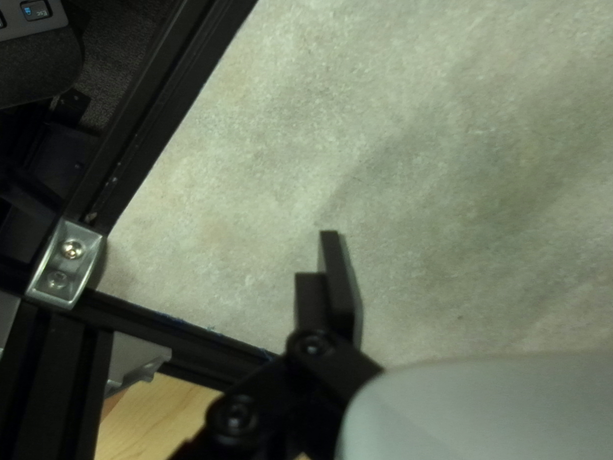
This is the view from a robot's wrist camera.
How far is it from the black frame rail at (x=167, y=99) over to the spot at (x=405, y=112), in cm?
That's roughly 9.3 cm.
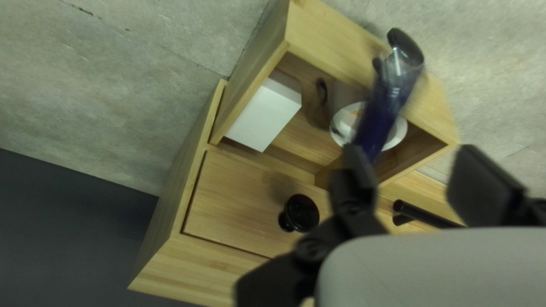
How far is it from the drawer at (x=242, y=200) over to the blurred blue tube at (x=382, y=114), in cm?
That's roughly 12.1 cm.
